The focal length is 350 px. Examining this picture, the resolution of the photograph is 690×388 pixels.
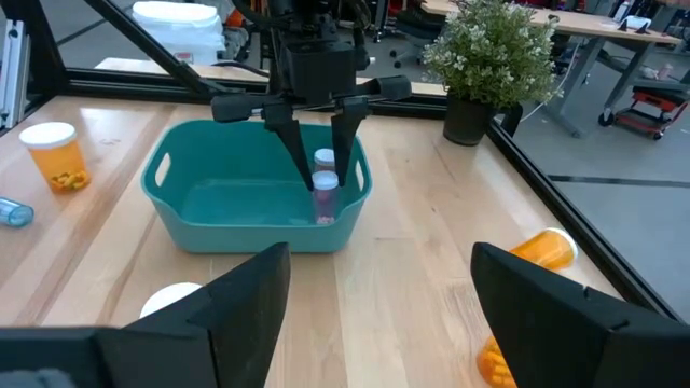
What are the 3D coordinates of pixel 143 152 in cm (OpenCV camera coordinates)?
(-26.7, -5.7, 45.7)

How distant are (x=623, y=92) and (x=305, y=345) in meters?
3.605

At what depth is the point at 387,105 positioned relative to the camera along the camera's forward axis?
0.627m

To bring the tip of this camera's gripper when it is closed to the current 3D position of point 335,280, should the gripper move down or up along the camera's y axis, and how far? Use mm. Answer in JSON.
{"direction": "down", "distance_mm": 63}

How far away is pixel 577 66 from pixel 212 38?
282.0cm

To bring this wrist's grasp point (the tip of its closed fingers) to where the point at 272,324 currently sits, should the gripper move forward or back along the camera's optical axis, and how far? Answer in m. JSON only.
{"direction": "back", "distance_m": 0.021}

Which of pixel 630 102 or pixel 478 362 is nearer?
pixel 478 362

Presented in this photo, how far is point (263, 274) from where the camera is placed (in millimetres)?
82

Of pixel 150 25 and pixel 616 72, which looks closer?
pixel 150 25

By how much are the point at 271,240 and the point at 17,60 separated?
46.9 centimetres

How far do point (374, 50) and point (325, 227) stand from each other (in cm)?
368.3

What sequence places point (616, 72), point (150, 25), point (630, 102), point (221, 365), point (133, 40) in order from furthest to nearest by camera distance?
point (616, 72), point (630, 102), point (150, 25), point (133, 40), point (221, 365)

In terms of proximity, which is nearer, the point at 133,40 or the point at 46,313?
the point at 46,313

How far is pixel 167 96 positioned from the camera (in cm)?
57.0

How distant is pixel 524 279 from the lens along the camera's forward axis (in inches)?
3.12

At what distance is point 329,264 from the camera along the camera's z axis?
349 mm

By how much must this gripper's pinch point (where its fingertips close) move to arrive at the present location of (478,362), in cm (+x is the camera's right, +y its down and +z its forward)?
(9.7, 11.8, 17.5)

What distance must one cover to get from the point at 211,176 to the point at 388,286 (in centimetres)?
24.4

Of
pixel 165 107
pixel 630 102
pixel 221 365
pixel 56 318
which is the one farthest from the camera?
pixel 630 102

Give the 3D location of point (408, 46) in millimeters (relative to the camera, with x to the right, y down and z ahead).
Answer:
(666, -1612, 3773)

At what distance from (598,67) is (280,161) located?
4870mm

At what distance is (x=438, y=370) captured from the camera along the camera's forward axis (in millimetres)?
277

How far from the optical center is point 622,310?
6.4 centimetres

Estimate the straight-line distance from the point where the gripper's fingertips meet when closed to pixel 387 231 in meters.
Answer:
0.291

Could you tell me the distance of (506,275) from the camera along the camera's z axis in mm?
87

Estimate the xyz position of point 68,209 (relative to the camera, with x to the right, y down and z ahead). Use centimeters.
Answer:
(-29.2, 1.5, 36.3)

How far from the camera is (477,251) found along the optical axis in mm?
103
